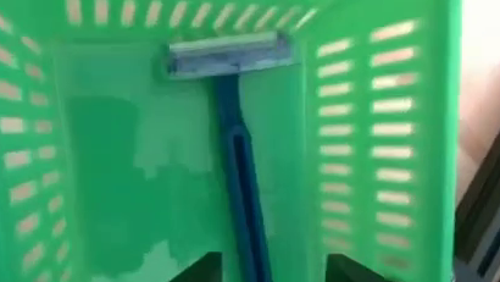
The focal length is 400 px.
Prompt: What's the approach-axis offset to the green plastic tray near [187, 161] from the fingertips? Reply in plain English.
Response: 2.9 cm in the pointing direction.

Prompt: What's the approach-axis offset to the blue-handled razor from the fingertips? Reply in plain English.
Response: 2.7 cm in the pointing direction.

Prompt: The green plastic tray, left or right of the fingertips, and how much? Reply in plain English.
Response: 3.0 cm left to line up with the green plastic tray.

